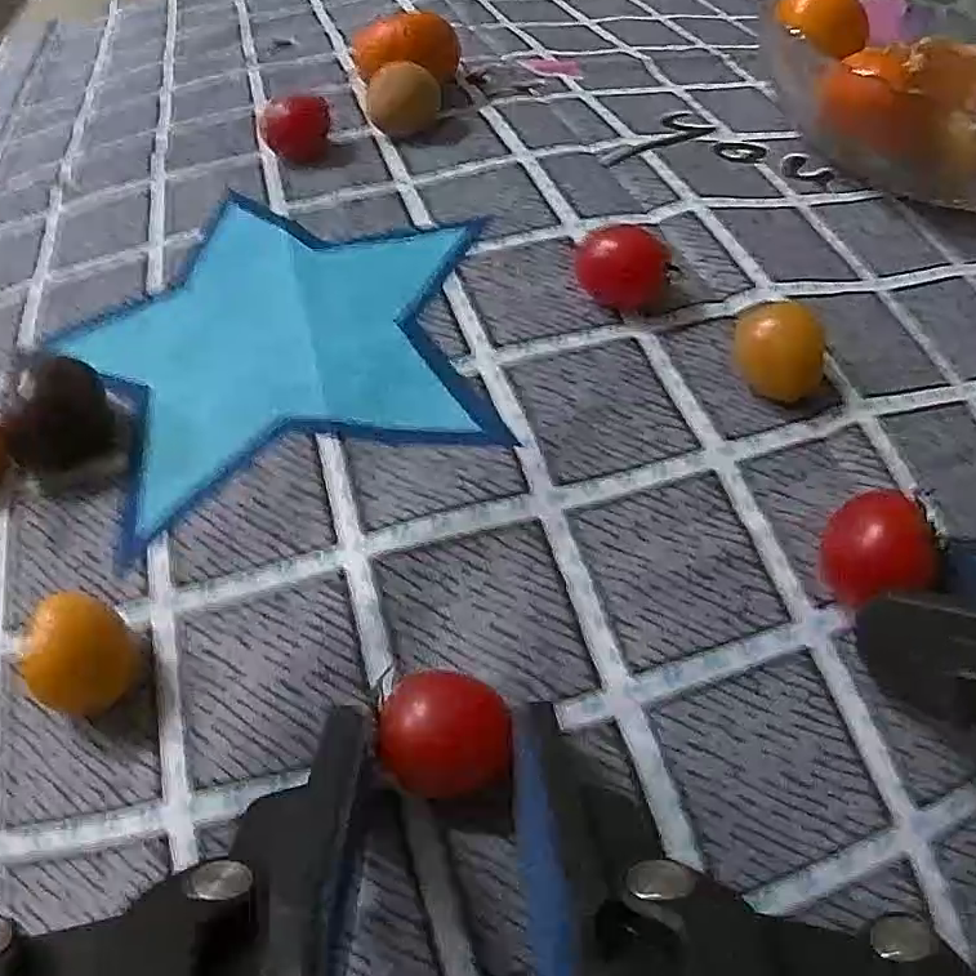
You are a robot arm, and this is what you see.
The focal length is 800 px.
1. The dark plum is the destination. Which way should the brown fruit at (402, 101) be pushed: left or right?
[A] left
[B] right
[A] left
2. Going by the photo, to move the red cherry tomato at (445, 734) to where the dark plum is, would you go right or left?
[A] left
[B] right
[A] left
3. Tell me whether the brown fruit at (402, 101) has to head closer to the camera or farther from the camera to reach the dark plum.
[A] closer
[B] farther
[A] closer
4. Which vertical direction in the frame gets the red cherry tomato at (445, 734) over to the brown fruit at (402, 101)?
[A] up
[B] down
[A] up
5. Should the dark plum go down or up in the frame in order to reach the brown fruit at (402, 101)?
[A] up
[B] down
[A] up
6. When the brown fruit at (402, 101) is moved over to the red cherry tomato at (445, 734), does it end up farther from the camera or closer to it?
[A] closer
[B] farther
[A] closer
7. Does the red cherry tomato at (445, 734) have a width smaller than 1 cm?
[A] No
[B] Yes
[A] No
